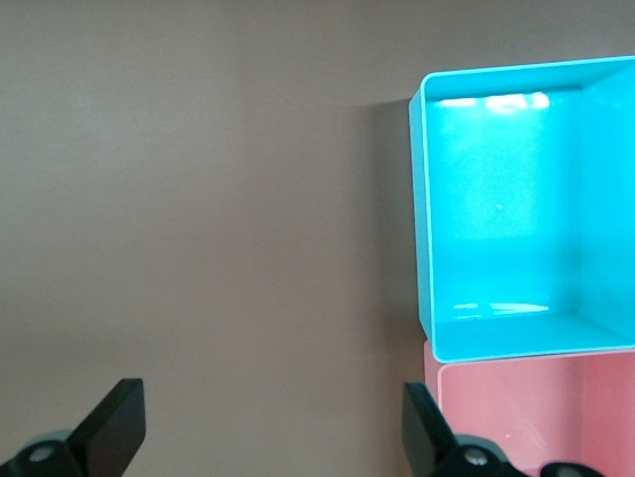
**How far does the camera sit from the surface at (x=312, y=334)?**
0.601 metres

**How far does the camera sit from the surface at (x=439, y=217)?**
0.580 metres

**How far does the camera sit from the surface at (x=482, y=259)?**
0.590 metres

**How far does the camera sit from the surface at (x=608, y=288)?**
0.547 metres

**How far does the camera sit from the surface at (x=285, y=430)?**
0.622 metres

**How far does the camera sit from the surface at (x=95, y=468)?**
0.115 metres

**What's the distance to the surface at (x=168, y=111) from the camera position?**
0.552 metres

